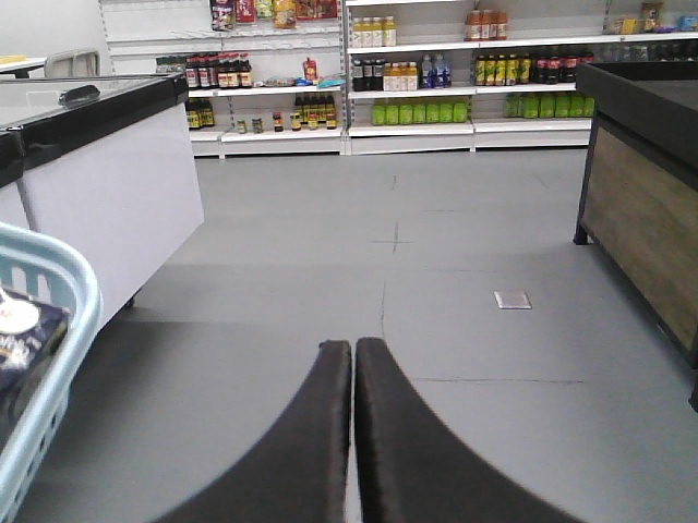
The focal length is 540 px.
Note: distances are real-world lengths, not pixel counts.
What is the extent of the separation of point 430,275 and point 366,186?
120.4 centimetres

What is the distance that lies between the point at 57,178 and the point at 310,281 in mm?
1175

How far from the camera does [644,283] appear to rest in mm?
1732

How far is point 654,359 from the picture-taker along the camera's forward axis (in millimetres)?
1631

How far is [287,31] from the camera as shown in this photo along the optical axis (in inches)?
158.05

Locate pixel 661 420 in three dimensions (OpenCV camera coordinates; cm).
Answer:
(81.0, 45.5, 140.3)

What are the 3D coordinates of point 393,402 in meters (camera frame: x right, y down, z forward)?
(0.008, 0.026, 0.089)

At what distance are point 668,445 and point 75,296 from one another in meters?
1.444

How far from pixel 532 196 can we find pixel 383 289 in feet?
4.298

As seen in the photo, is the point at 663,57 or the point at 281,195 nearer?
the point at 281,195

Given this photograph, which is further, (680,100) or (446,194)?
(446,194)

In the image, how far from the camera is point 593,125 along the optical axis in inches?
85.13

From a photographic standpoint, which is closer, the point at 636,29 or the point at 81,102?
the point at 81,102

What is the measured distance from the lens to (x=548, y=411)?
145.4 centimetres

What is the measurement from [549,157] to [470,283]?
1.926m

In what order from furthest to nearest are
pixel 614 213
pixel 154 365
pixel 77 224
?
pixel 614 213 > pixel 154 365 > pixel 77 224

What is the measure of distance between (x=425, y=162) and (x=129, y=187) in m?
2.547

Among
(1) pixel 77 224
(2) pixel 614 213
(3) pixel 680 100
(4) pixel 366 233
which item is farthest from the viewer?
(4) pixel 366 233

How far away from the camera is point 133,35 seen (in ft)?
13.719

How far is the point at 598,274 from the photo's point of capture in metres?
2.136

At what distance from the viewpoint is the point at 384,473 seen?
0.071 metres

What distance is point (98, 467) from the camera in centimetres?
134.7

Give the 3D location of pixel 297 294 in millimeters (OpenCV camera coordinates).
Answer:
(-195, 197, 2100)
